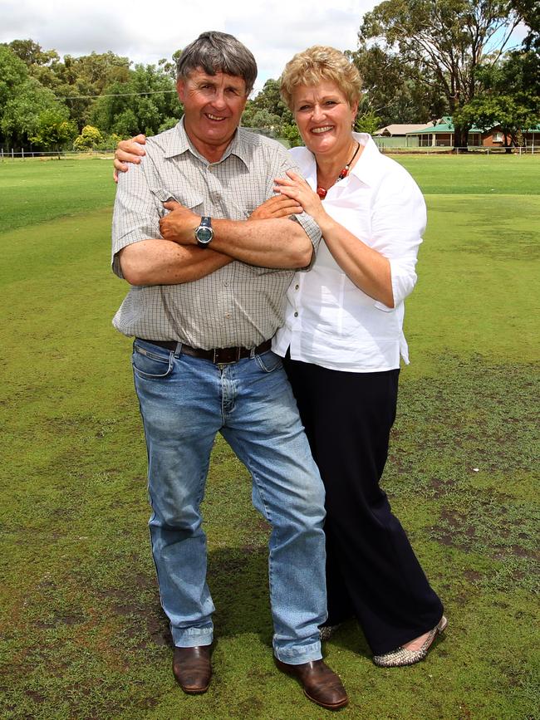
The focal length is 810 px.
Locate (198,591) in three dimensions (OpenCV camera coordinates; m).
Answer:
(-0.25, 0.82, 2.86)

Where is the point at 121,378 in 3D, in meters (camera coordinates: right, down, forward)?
(-1.10, 0.14, 5.98)

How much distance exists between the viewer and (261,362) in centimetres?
269

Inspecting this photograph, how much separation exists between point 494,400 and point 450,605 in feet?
8.27

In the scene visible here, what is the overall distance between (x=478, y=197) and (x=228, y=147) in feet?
60.0

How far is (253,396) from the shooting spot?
8.73 feet

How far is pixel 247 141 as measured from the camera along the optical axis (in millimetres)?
2732

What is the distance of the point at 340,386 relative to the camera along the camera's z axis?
106 inches

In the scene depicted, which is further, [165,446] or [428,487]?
[428,487]

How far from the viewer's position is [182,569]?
2.83 m

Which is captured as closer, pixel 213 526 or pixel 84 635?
pixel 84 635

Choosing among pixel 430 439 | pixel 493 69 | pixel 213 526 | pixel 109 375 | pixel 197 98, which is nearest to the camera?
pixel 197 98

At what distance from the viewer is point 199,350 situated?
263 cm

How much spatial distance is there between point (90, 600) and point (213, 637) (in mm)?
545

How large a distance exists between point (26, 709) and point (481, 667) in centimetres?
152

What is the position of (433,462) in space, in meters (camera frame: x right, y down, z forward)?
(0.90, 0.57, 4.47)

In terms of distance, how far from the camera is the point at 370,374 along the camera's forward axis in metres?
2.70

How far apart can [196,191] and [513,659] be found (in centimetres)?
194

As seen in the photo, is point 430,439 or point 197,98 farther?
point 430,439

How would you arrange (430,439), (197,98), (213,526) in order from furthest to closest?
(430,439)
(213,526)
(197,98)

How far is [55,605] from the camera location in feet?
10.4

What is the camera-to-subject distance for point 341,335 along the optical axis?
268 centimetres

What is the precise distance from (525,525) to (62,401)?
3.15m
